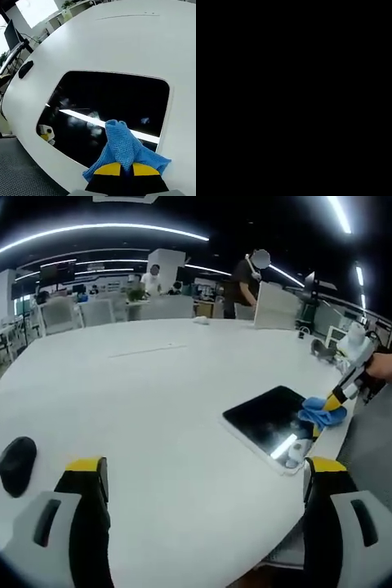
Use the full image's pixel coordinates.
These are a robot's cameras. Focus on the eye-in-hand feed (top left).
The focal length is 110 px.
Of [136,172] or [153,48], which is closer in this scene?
[136,172]

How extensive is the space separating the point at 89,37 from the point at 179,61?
0.295m

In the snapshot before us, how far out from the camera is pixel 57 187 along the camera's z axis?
142 mm

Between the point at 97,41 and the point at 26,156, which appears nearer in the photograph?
the point at 26,156

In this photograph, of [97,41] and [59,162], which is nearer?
[59,162]

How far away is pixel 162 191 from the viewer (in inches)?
1.83

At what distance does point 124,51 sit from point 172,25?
214 millimetres

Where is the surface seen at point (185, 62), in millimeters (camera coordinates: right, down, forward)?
(158, -73, 160)

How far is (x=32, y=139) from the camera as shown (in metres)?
0.212

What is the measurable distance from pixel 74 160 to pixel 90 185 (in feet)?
0.306

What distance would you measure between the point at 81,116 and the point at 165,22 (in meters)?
0.388

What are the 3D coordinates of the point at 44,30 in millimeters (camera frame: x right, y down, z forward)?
(-2225, -2700, 3573)

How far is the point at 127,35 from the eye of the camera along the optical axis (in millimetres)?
273

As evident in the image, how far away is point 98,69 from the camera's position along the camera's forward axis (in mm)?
232

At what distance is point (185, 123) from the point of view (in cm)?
11.2

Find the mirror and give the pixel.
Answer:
(114, 107)

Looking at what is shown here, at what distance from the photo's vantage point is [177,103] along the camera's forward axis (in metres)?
0.131

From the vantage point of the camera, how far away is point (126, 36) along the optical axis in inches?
10.72

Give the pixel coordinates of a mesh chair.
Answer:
[11, 191]
